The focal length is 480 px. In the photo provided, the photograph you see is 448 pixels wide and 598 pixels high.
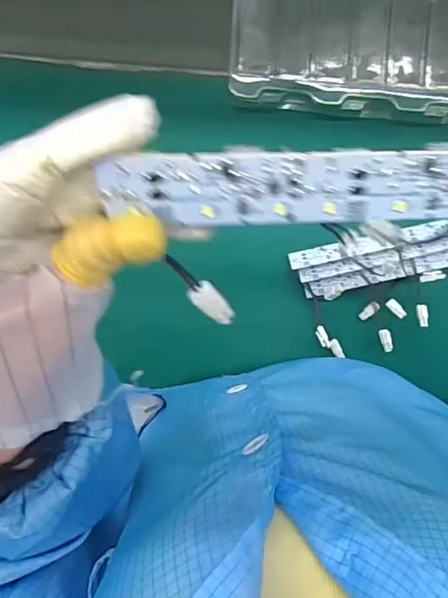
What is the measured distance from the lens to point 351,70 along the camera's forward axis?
1.804 ft

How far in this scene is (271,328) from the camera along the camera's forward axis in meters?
0.55

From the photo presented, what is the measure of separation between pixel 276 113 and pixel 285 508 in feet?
1.53

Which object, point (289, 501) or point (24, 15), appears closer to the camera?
point (289, 501)

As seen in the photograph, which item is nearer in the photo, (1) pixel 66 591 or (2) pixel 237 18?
(1) pixel 66 591

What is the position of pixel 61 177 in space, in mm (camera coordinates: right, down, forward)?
(-44, -34, 147)

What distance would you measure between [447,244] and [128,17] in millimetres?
728

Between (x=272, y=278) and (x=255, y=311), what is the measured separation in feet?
0.14

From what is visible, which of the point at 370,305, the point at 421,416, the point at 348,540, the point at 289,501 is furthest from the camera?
the point at 370,305

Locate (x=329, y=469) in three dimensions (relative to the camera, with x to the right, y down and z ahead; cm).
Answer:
(6.1, 9.6, 25.8)

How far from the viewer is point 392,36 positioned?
0.54m

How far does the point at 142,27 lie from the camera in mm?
955

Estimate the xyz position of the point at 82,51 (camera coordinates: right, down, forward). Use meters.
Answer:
(-0.240, -0.436, 0.926)

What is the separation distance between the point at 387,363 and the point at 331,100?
0.31m

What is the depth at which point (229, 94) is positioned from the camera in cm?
54.8

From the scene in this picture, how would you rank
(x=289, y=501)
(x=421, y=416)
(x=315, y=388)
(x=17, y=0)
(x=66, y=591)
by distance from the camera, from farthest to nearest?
(x=17, y=0) → (x=315, y=388) → (x=421, y=416) → (x=66, y=591) → (x=289, y=501)

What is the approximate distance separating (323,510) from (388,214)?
0.453 feet

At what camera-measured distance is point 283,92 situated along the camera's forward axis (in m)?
0.54

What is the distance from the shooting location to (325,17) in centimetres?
55.2

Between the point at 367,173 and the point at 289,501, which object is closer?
the point at 367,173

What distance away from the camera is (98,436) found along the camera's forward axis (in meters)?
0.25

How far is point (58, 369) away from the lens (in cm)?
18.3

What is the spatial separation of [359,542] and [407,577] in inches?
0.89
